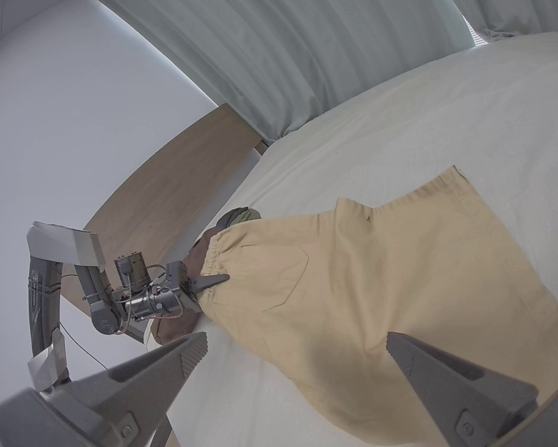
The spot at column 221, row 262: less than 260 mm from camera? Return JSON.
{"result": false}
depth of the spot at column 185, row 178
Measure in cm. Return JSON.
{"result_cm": 101.8}
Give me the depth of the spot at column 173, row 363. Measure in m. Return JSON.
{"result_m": 0.063}
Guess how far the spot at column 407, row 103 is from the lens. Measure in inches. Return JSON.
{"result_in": 17.1}
